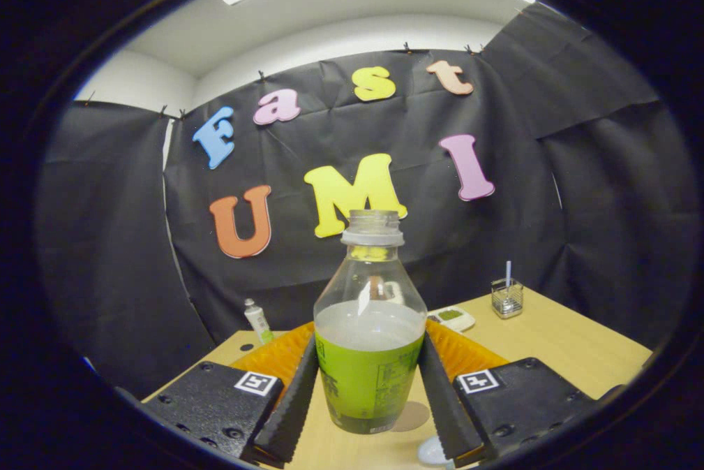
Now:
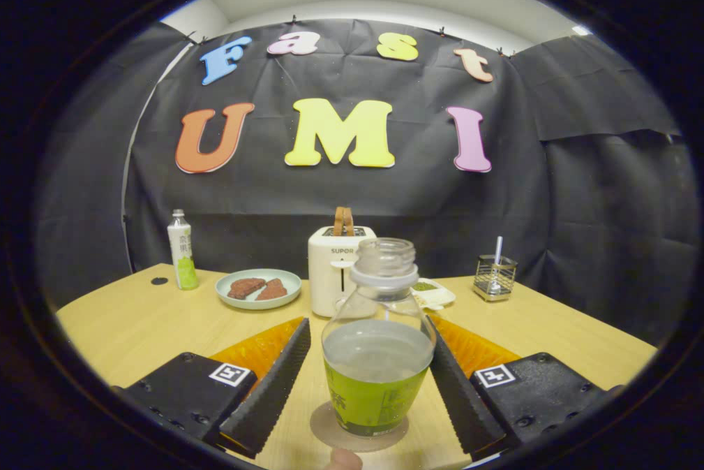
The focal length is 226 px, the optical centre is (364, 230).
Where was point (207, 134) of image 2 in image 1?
[239, 221]
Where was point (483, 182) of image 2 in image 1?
[491, 201]
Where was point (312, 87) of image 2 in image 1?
[314, 155]
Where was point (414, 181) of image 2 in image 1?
[428, 224]
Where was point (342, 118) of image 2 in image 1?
[351, 181]
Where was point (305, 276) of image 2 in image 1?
hidden
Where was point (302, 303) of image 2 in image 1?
hidden
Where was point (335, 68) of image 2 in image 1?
[326, 128]
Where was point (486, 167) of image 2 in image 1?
[490, 190]
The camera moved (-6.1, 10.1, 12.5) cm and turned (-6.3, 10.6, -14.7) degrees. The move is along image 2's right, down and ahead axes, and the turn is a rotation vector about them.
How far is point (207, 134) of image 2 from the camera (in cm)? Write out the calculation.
Same point in image 1: (239, 221)
Lens distortion: too large to triangulate
Depth by eye ≈ 57.7 cm
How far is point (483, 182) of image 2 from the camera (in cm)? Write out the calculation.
Same point in image 1: (491, 201)
Lens distortion: too large to triangulate
Depth by eye ≈ 69.0 cm
